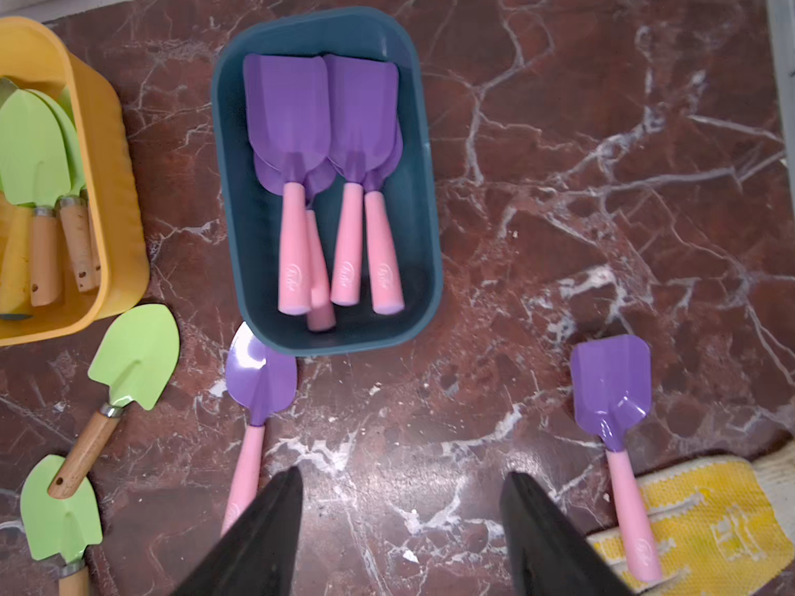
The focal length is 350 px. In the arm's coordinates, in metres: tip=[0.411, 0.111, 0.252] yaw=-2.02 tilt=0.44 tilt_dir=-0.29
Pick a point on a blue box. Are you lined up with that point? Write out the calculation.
Blue box: pixel (357, 32)
Spot straight below the gripper: (421, 334)
Gap right in the image ≈ -0.052 m
Gap up in the image ≈ 0.237 m
Image right, in the arm's axes = (cos(yaw), sin(yaw)) = (cos(-2.02), sin(-2.02)) = (-0.434, -0.901)
Image up, in the arm's axes = (-sin(yaw), cos(yaw)) = (0.901, -0.434)
Move = gap right · image right + gap up · image up = -0.052 · (-0.434, -0.901) + 0.237 · (0.901, -0.434) = (0.236, -0.056) m
Goal = tip + move = (0.411, 0.111) + (0.236, -0.056) = (0.647, 0.055) m
Length of the move = √(0.236² + (-0.056)²) = 0.243 m
Lined up (within 0.02 m)? 0.243 ≥ 0.02, so no
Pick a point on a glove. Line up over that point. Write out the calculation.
Glove: pixel (731, 512)
Spot straight below the gripper: (421, 334)
Gap right in the image ≈ 0.285 m
Gap up in the image ≈ -0.148 m
Image right, in the arm's axes = (cos(yaw), sin(yaw)) = (cos(-2.02), sin(-2.02)) = (-0.434, -0.901)
Image up, in the arm's axes = (-sin(yaw), cos(yaw)) = (0.901, -0.434)
Move = gap right · image right + gap up · image up = 0.285 · (-0.434, -0.901) + (-0.148) · (0.901, -0.434) = (-0.257, -0.193) m
Goal = tip + move = (0.411, 0.111) + (-0.257, -0.193) = (0.154, -0.082) m
Length of the move = √((-0.257)² + (-0.193)²) = 0.321 m
Already lined up (within 0.02 m)? 0.321 ≥ 0.02, so no
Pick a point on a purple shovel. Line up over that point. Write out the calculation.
Purple shovel: pixel (610, 363)
Spot straight below the gripper: (421, 334)
Gap right in the image ≈ 0.171 m
Gap up in the image ≈ -0.020 m
Image right, in the arm's axes = (cos(yaw), sin(yaw)) = (cos(-2.02), sin(-2.02)) = (-0.434, -0.901)
Image up, in the arm's axes = (-sin(yaw), cos(yaw)) = (0.901, -0.434)
Move = gap right · image right + gap up · image up = 0.171 · (-0.434, -0.901) + (-0.020) · (0.901, -0.434) = (-0.092, -0.145) m
Goal = tip + move = (0.411, 0.111) + (-0.092, -0.145) = (0.319, -0.034) m
Length of the move = √((-0.092)² + (-0.145)²) = 0.172 m
Already lined up (within 0.02 m)? 0.172 ≥ 0.02, so no
